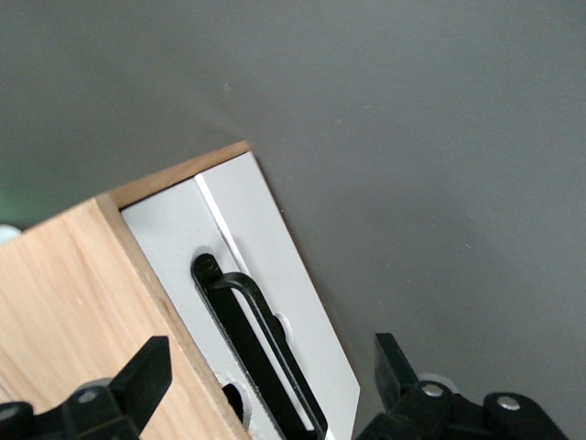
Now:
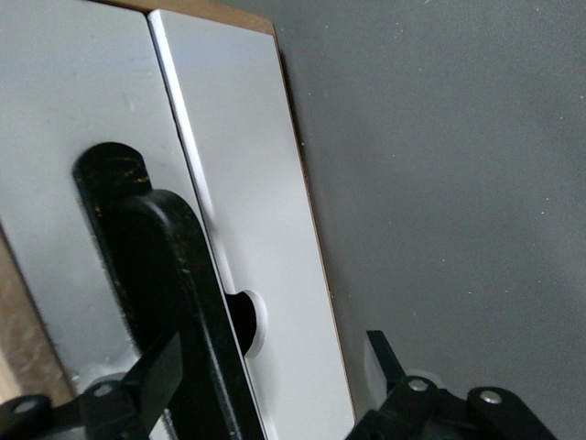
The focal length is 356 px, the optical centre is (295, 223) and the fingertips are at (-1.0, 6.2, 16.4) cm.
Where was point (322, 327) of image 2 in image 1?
[323, 326]
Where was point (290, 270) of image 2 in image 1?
[296, 295]
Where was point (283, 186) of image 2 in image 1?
[280, 244]
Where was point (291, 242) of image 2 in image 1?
[292, 277]
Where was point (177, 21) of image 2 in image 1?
[207, 174]
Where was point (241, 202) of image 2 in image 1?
[261, 262]
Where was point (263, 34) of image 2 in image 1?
[244, 153]
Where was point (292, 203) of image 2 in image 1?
[287, 253]
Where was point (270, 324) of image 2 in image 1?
[293, 330]
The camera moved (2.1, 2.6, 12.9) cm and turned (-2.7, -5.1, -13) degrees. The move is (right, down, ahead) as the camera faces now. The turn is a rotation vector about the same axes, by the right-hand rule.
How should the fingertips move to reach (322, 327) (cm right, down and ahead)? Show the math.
Match in image 1: (323, 326)
Lens distortion: small
Corrected for the turn = (323, 326) rotated by (2.7, 5.1, 13) degrees = (332, 316)
Parallax in y = 316 - 327 = -11 px
Pixels from centre = 316 - 223 = 93 px
Depth = (focal length × move down - pixels from centre × move ahead) / parallax = (356 × 2.6 - 93 × 12.9) / (-11) = (925.6 - 1199.7) / (-11) = -274.1 / (-11) = 24.9 cm
Right of the camera = (x - centre x) × depth / focal length = (322 - 295) × 24.9 / 356 = 1.9 cm
Down from the camera = (y - centre y) × depth / focal length = (327 - 223) × 24.9 / 356 = 7.3 cm
From the fingertips = (right, down, depth) - fingertips = (1.9, 7.3, 24.9) - (-1.0, 6.2, 16.4) = (2.9, 1.1, 8.5) cm
Between the fingers? no
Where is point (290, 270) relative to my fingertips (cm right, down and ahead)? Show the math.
Match in image 1: (296, 295)
Lens distortion: small
Corrected for the turn = (296, 295) rotated by (2.7, 5.1, 13) degrees = (313, 280)
Parallax in x = 313 - 290 = 23 px
Pixels from centre = 313 - 295 = 18 px
Depth = (focal length × move right - pixels from centre × move ahead) / parallax = (356 × 2.1 - 18 × 12.9) / 23 = (747.6 - 232.2) / 23 = 515.4 / 23 = 22.4 cm
Right of the camera = (x - centre x) × depth / focal length = (290 - 295) × 22.4 / 356 = -0.3 cm
Down from the camera = (y - centre y) × depth / focal length = (270 - 223) × 22.4 / 356 = 3.0 cm
From the fingertips = (right, down, depth) - fingertips = (-0.3, 3.0, 22.4) - (-1.0, 6.2, 16.4) = (0.7, -3.2, 6.0) cm
Between the fingers? no
